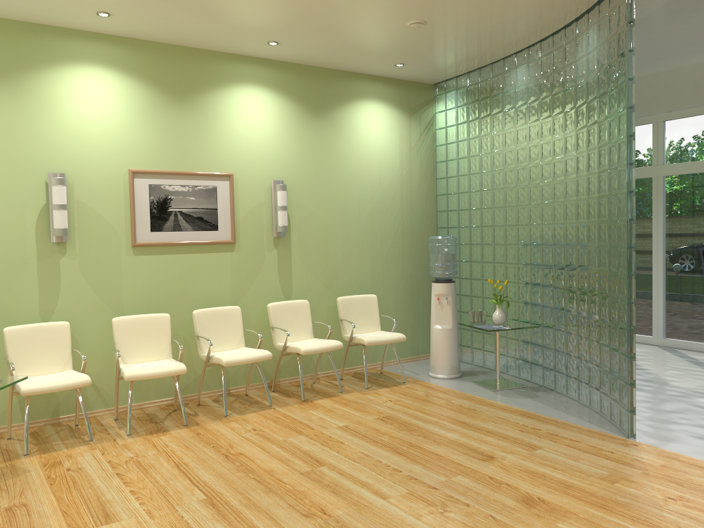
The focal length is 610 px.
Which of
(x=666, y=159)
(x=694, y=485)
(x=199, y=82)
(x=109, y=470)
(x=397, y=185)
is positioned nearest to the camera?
(x=694, y=485)

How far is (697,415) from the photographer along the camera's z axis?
4976mm

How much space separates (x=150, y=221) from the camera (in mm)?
5589

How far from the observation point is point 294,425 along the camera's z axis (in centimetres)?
496

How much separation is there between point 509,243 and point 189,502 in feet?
13.8

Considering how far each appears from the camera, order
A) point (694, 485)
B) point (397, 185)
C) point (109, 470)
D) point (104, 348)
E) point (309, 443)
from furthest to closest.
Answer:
1. point (397, 185)
2. point (104, 348)
3. point (309, 443)
4. point (109, 470)
5. point (694, 485)

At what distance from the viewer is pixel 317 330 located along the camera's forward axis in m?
6.61

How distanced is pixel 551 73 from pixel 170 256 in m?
3.94

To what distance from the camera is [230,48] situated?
19.1 feet

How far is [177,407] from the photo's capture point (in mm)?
5594

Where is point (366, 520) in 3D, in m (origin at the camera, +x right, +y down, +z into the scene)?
(0.08, 1.38, 3.29)

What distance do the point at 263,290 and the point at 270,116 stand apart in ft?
5.84

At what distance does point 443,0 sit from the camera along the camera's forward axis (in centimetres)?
476

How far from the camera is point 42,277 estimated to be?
201 inches

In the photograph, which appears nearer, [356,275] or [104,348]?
[104,348]

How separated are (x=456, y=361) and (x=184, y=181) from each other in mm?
3311

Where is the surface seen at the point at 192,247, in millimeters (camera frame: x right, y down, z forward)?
(-1519, -161, 5819)

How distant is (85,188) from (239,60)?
77.0 inches

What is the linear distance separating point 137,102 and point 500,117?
3.65 metres

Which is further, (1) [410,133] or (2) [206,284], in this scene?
(1) [410,133]

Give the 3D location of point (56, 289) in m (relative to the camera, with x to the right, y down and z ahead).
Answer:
(-2.51, 0.22, 5.17)

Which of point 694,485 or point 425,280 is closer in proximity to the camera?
point 694,485

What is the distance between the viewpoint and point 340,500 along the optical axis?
3539 millimetres
